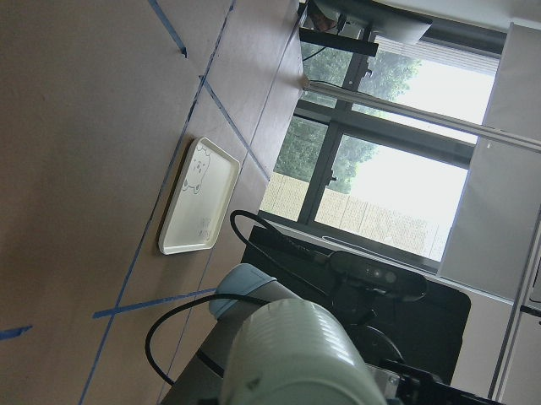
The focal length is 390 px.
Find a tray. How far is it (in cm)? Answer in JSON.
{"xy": [205, 185], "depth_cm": 81.5}
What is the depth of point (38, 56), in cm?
33.2
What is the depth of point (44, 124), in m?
0.361
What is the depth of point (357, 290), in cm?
42.6
